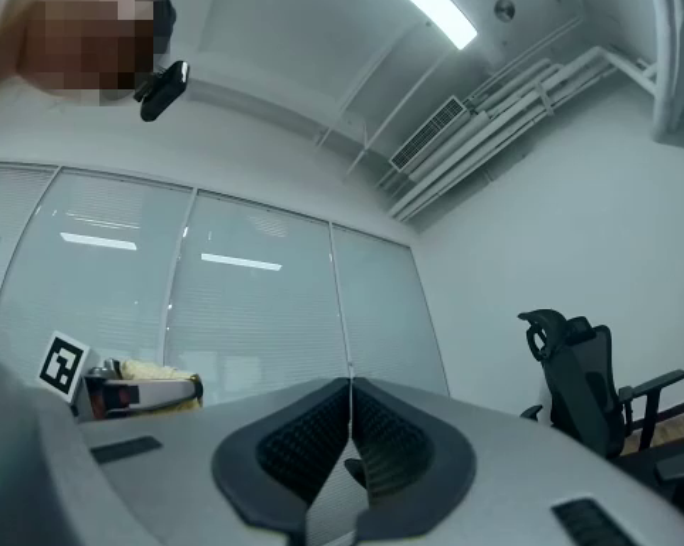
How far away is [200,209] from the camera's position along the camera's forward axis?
1.32 meters

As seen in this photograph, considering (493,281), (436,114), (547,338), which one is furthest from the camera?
(493,281)

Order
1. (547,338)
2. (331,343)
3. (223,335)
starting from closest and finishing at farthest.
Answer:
1. (547,338)
2. (223,335)
3. (331,343)

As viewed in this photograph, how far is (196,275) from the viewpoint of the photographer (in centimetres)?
113.3

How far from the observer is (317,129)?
90.93 inches

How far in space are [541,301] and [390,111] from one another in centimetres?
249.6

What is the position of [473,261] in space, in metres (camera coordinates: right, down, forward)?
(1.408, -0.128, 2.065)

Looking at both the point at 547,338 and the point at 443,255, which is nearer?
the point at 547,338

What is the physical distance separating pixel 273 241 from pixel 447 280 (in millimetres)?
1886

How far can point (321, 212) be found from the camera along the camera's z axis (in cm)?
195.2

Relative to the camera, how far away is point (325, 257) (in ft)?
5.71

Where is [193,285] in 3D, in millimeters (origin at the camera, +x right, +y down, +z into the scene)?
(-847, 69, 1099)

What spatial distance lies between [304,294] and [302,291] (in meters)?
0.02

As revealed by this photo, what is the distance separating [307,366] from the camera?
125.0 cm

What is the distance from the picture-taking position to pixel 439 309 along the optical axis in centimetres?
223.5

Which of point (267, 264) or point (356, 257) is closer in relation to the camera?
point (267, 264)

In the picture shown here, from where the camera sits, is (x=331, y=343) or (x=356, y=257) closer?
(x=331, y=343)

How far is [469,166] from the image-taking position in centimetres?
190.6

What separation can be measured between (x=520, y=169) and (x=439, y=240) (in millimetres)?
1236

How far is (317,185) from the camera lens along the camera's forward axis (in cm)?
210.0

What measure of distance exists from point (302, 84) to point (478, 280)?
2692 mm

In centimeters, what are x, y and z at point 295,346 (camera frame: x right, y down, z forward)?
(-28.8, 45.4, 127.2)

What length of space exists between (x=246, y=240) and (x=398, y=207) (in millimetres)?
1815
